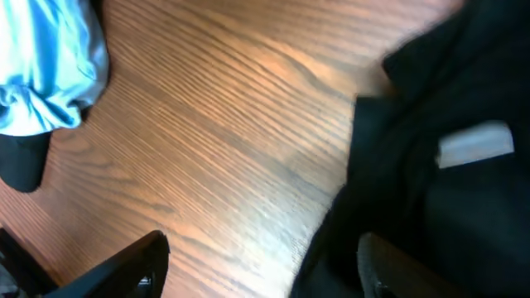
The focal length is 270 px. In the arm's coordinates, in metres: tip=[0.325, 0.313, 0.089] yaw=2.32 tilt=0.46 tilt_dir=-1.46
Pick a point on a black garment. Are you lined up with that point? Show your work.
Black garment: at (439, 211)
Going straight down, the gripper lands at: (315, 177)
Gap right in the image ≈ 0.070 m
Gap up in the image ≈ -0.005 m
Image right, in the arm's axes = (cos(yaw), sin(yaw)) = (cos(2.32), sin(2.32)) = (-0.681, 0.732)
Image up, in the arm's axes = (-sin(yaw), cos(yaw)) = (-0.732, -0.681)
Move = gap right · image right + gap up · image up = 0.070 · (-0.681, 0.732) + (-0.005) · (-0.732, -0.681) = (-0.044, 0.055) m
New position = tip + move = (0.325, 0.313) + (-0.044, 0.055) = (0.281, 0.368) m
Distance to move = √((-0.044)² + 0.055²) = 0.070 m
Lined up (within 0.02 m)? 0.070 ≥ 0.02, so no
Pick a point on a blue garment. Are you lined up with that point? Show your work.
Blue garment: at (54, 57)
Going straight down, the gripper lands at: (315, 177)
Gap right in the image ≈ -0.259 m
Gap up in the image ≈ 0.095 m
Image right, in the arm's axes = (cos(yaw), sin(yaw)) = (cos(2.32), sin(2.32)) = (-0.681, 0.732)
Image up, in the arm's axes = (-sin(yaw), cos(yaw)) = (-0.732, -0.681)
Move = gap right · image right + gap up · image up = -0.259 · (-0.681, 0.732) + 0.095 · (-0.732, -0.681) = (0.107, -0.254) m
New position = tip + move = (0.325, 0.313) + (0.107, -0.254) = (0.432, 0.059) m
Distance to move = √(0.107² + (-0.254)²) = 0.276 m
Lined up (within 0.02 m)? 0.276 ≥ 0.02, so no
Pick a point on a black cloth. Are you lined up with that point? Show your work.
Black cloth: at (22, 149)
Going straight down, the gripper lands at: (315, 177)
Gap right in the image ≈ -0.328 m
Gap up in the image ≈ -0.002 m
Image right, in the arm's axes = (cos(yaw), sin(yaw)) = (cos(2.32), sin(2.32)) = (-0.681, 0.732)
Image up, in the arm's axes = (-sin(yaw), cos(yaw)) = (-0.732, -0.681)
Move = gap right · image right + gap up · image up = -0.328 · (-0.681, 0.732) + (-0.002) · (-0.732, -0.681) = (0.225, -0.239) m
New position = tip + move = (0.325, 0.313) + (0.225, -0.239) = (0.550, 0.074) m
Distance to move = √(0.225² + (-0.239)²) = 0.328 m
Lined up (within 0.02 m)? 0.328 ≥ 0.02, so no
